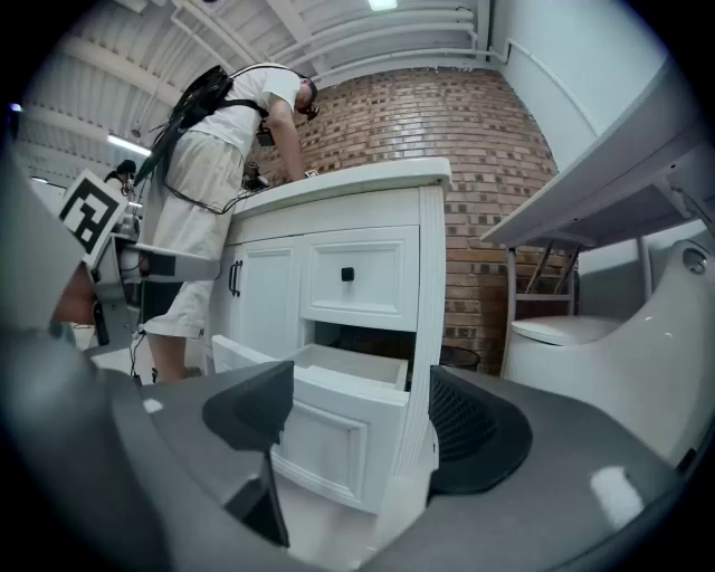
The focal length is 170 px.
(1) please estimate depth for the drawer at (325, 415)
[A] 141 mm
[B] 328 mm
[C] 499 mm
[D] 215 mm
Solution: A
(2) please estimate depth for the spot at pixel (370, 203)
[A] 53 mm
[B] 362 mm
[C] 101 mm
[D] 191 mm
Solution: B
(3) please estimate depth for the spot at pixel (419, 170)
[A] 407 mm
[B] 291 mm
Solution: B
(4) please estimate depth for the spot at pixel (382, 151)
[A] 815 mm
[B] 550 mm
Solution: A
